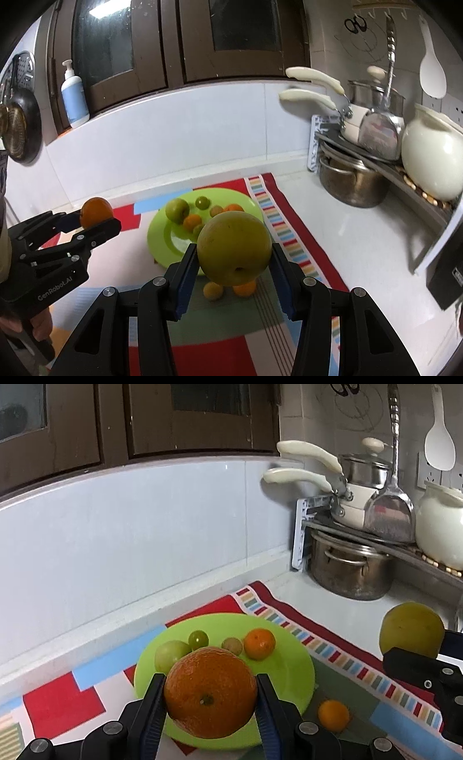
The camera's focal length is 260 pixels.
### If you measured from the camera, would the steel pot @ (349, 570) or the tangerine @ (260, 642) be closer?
the tangerine

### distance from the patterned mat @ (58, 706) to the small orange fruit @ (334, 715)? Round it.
13 inches

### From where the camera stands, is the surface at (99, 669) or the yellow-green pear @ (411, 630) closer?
the yellow-green pear @ (411, 630)

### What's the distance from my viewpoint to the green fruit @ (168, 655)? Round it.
11 inches

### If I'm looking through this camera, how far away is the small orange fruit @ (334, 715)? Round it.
9 inches

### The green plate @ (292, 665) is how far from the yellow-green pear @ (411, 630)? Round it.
8 inches

